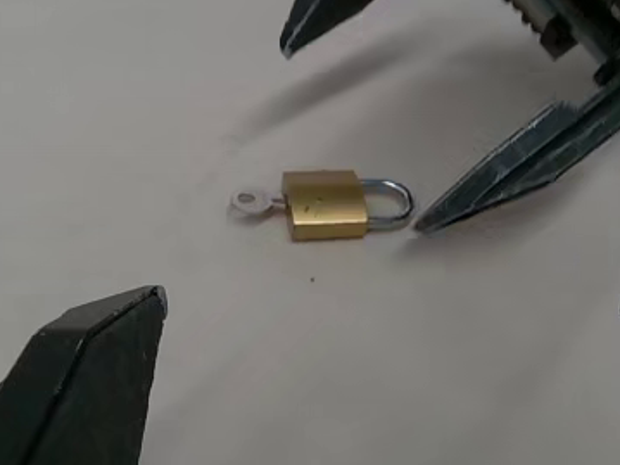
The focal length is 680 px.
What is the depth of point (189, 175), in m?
0.236
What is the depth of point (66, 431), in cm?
6.7
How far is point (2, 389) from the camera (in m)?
0.068
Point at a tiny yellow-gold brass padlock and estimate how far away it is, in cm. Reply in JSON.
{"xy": [325, 201], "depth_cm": 22.5}
